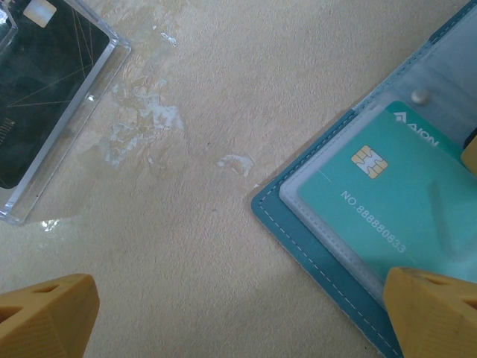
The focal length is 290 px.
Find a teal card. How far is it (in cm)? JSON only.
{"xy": [395, 193], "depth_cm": 10.1}
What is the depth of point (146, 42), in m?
0.152
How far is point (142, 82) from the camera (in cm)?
14.6
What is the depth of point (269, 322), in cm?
10.8
